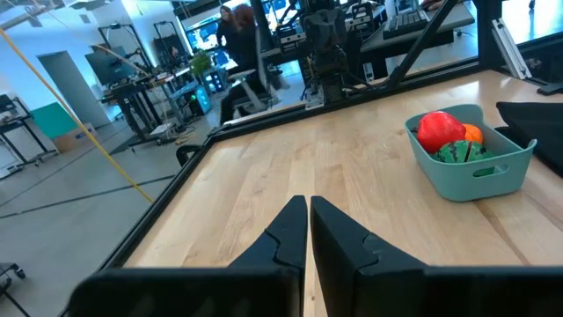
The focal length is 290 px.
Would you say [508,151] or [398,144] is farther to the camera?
[398,144]

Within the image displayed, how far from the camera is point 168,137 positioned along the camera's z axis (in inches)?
182.21

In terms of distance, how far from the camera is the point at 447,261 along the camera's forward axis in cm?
27.0

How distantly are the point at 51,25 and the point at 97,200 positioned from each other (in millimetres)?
3508

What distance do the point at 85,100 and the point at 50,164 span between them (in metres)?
1.484

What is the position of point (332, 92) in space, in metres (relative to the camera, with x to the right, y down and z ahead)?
(0.130, -0.183, 0.752)

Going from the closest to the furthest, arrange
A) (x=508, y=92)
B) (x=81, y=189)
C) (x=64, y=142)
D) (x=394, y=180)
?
(x=394, y=180) → (x=508, y=92) → (x=81, y=189) → (x=64, y=142)

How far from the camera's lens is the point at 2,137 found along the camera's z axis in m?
4.991

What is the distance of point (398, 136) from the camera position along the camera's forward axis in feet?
1.711

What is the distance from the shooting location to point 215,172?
0.652m

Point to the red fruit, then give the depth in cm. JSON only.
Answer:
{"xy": [439, 129], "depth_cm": 36.1}

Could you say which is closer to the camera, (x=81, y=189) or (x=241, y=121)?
(x=241, y=121)

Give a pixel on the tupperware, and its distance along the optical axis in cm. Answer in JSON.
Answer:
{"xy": [480, 170], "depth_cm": 31.0}

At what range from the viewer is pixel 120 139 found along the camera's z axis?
515.3 centimetres

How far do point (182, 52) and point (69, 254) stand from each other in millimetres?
3539

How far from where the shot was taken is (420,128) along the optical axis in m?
0.383

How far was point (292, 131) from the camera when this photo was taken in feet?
2.354

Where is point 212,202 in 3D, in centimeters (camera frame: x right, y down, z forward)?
(-13.3, 7.6, 53.2)

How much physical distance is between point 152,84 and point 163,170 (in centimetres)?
166.9
